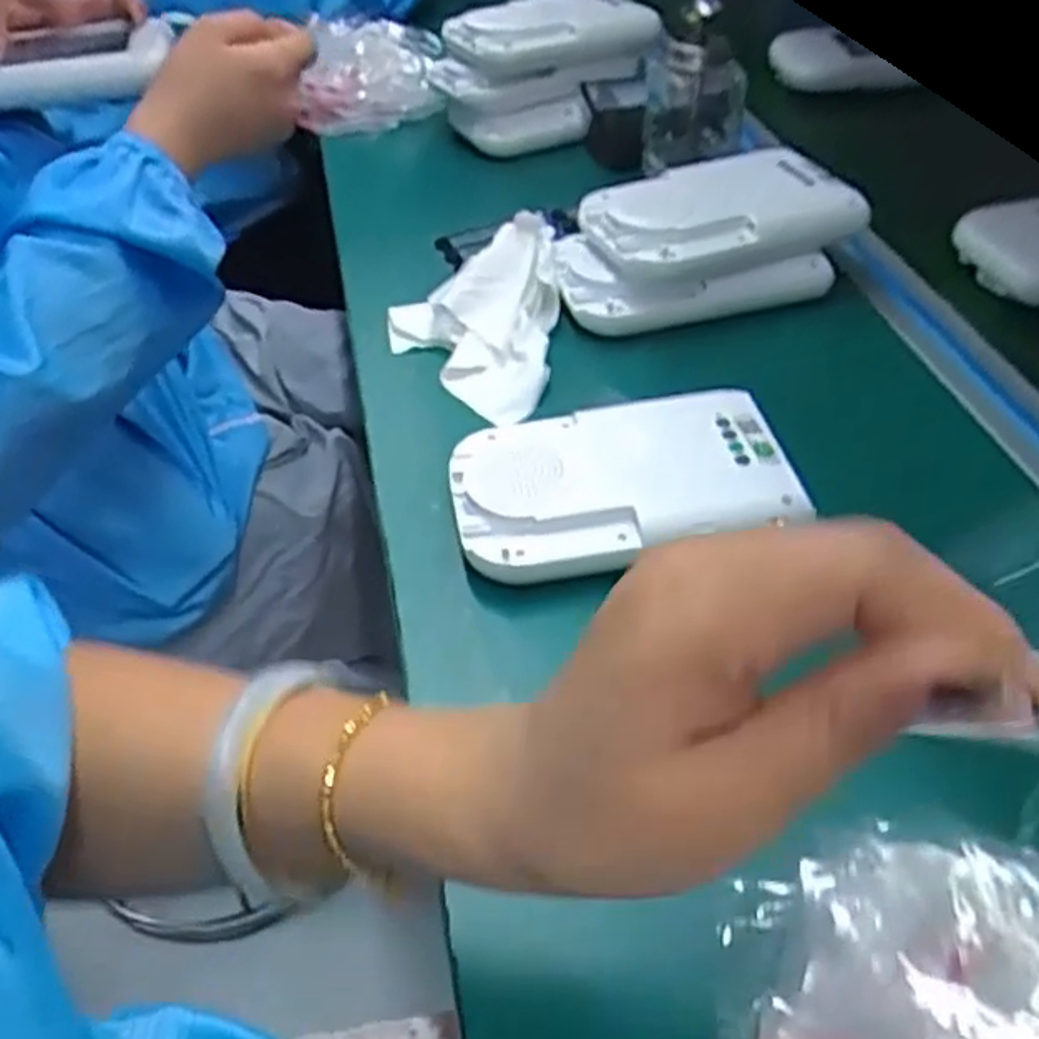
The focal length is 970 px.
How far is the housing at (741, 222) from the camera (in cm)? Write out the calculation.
Edge pixels: (594, 248), (848, 185)
Actual size ≈ 15.1 cm
Size in the image = √((848 - 594)² + (248 - 185)²) = 262 px
Distance from the camera = focal length × actual size / size in the image = 970 × 15.1 / 262 = 55.9 cm
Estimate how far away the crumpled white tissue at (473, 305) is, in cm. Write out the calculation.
Edge pixels: (520, 211), (520, 422)
Actual size ≈ 11.9 cm
Size in the image = 422 - 211 = 211 px
Distance from the camera = focal length × actual size / size in the image = 970 × 11.9 / 211 = 54.7 cm
